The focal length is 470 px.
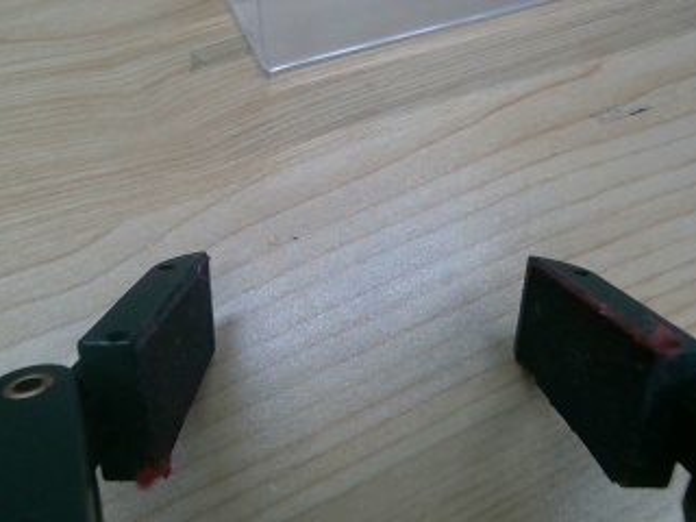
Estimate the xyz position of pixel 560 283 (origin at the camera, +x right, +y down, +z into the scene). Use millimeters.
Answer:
(43, 5, 99)

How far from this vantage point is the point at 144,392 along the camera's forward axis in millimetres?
74

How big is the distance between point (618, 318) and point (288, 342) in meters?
0.101

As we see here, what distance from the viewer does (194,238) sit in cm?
17.0

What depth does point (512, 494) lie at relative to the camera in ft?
0.470

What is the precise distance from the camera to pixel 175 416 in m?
0.088

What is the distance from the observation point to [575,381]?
10.4 cm

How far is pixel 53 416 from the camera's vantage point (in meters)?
0.062

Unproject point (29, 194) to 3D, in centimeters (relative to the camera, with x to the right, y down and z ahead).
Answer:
(-12.1, -2.5, 17.1)

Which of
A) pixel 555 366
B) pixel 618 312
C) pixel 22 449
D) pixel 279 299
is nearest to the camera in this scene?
pixel 22 449

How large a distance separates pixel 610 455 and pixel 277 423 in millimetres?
89

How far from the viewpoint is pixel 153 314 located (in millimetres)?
81

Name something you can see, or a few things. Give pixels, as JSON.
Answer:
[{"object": "clear plastic sheet", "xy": [349, 27]}]

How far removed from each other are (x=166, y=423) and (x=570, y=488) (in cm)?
12.3

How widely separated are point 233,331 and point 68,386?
0.283 feet

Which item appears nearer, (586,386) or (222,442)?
(586,386)

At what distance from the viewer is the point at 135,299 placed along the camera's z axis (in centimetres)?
8.6
